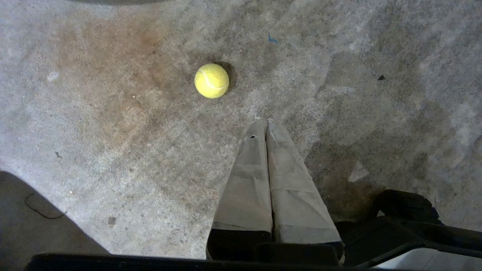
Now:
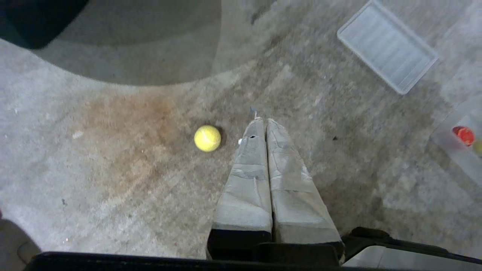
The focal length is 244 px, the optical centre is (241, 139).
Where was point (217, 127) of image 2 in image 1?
[225, 64]
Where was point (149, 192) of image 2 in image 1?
[148, 144]
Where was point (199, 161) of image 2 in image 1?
[203, 108]
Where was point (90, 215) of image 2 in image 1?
[88, 168]
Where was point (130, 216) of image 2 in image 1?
[131, 170]
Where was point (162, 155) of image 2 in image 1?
[158, 101]
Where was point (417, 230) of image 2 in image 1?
[464, 190]
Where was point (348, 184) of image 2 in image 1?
[388, 137]
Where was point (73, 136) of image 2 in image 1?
[48, 78]
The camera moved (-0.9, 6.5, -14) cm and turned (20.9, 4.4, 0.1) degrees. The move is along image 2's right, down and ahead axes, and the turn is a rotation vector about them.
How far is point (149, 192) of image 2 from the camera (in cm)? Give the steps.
Match in image 1: (148, 144)
Lens distortion: small
Corrected for the turn = (148, 144) rotated by (-20.9, -4.4, -0.1) degrees = (117, 240)
Parallax in y = 240 - 192 = 48 px
Pixels from centre = 240 - 139 = 101 px
Depth = (focal length × move down - pixels from centre × move ahead) / parallax = (244 × 6.5 - 101 × (-14)) / 48 = (1586 - (-1414)) / 48 = 3000 / 48 = 62.5 cm
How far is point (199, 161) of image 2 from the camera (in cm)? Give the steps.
Match in image 1: (203, 108)
Lens distortion: small
Corrected for the turn = (203, 108) rotated by (-20.9, -4.4, -0.1) degrees = (182, 199)
Parallax in y = 199 - 161 = 38 px
Pixels from centre = 199 - 139 = 60 px
Depth = (focal length × move down - pixels from centre × move ahead) / parallax = (244 × 6.5 - 60 × (-14)) / 38 = (1586 - (-840)) / 38 = 2426 / 38 = 63.8 cm
